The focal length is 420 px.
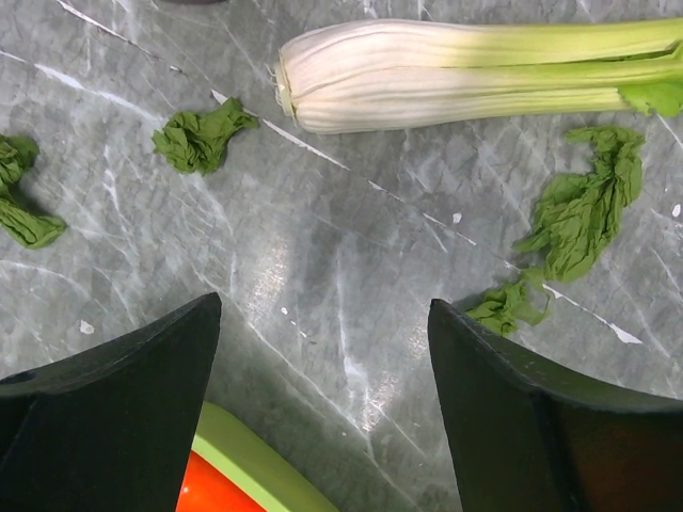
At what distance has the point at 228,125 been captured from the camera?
0.250m

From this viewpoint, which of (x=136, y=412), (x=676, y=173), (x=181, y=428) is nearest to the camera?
(x=136, y=412)

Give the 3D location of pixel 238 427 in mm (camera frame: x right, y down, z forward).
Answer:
(-65, 107, 264)

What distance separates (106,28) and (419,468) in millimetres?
356

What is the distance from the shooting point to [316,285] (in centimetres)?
27.6

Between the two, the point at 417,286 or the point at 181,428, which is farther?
the point at 417,286

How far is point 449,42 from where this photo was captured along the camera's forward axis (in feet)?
0.735

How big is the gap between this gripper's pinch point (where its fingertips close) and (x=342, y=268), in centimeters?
12.6

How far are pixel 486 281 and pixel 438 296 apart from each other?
0.108ft

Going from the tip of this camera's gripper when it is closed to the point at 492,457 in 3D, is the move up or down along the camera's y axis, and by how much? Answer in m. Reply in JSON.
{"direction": "down", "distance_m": 0.023}

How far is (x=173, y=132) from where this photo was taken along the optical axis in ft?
0.821

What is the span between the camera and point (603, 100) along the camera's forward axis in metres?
0.241

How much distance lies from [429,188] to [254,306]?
13.8cm

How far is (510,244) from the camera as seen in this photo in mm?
271

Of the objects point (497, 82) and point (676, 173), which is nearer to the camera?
point (497, 82)

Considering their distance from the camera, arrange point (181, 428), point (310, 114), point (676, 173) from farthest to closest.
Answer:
point (676, 173)
point (310, 114)
point (181, 428)

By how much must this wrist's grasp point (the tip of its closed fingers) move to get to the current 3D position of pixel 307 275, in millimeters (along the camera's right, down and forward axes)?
(-15, -7, 126)

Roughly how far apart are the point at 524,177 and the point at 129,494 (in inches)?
10.32

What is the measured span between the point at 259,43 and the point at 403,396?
0.248 metres

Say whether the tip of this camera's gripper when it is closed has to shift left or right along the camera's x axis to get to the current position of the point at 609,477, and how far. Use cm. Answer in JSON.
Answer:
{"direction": "right", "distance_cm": 4.1}

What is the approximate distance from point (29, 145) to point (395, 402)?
292mm

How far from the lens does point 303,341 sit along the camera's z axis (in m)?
0.280

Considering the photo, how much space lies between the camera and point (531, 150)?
0.265 metres

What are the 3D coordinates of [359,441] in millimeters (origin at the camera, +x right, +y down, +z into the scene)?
(13, 126, 287)

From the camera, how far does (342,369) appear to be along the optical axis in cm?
28.1

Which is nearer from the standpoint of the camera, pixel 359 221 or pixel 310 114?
pixel 310 114

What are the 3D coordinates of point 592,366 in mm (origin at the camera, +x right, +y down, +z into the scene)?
(171, 73, 280)
